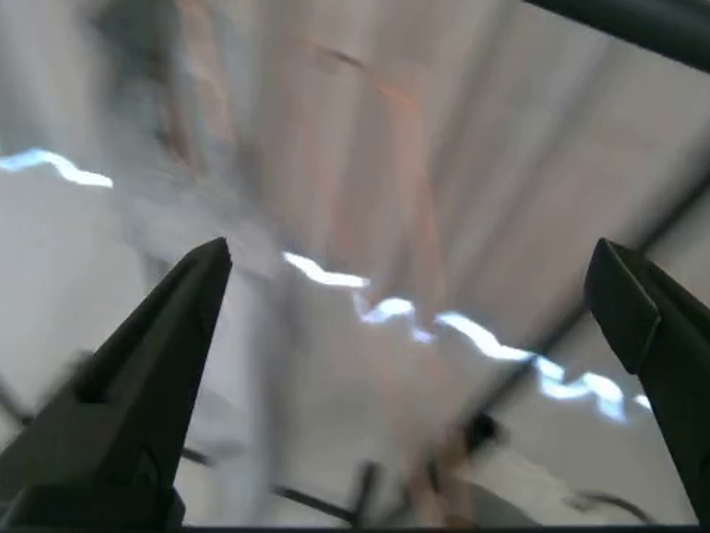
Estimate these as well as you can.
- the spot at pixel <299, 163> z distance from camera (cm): 119.6
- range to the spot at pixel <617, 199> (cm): 99.2
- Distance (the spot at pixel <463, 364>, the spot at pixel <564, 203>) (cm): 56.3
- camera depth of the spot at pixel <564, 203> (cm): 103.8
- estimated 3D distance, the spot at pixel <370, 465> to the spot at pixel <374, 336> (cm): 35.6
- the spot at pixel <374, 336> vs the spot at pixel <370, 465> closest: spot at pixel <370, 465>
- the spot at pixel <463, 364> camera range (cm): 137.9
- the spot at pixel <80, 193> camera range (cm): 145.9
